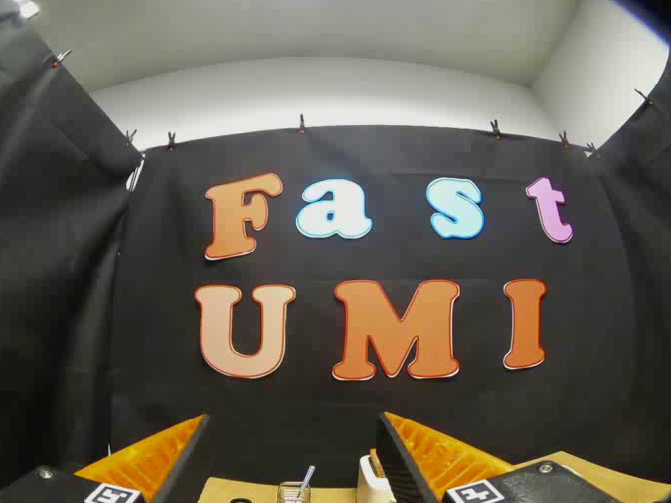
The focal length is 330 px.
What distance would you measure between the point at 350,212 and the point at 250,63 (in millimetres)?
2083

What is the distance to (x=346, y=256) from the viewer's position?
0.919m

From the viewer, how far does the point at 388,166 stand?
107.8cm

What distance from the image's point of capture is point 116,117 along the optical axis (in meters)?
1.914

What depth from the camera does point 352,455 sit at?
69.6cm

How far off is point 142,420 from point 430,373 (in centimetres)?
85.9

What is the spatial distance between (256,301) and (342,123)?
86.5 centimetres

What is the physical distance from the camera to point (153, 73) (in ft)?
6.899

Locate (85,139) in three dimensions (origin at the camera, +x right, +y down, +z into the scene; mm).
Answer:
(-810, -468, 796)

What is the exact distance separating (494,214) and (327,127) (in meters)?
0.710

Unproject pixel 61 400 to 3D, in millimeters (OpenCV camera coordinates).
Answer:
(-744, 450, 559)

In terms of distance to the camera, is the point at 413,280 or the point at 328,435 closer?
the point at 328,435

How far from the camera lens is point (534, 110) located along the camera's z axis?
200.9cm

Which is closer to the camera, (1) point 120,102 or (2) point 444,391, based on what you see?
(2) point 444,391

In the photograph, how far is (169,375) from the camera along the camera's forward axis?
791 mm

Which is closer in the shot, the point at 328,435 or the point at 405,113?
the point at 328,435

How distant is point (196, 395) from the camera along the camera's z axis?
77.0 centimetres

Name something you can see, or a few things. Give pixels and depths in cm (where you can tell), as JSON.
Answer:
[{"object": "white container", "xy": [376, 494], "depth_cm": 44.5}, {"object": "small glass cup", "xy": [293, 502]}]
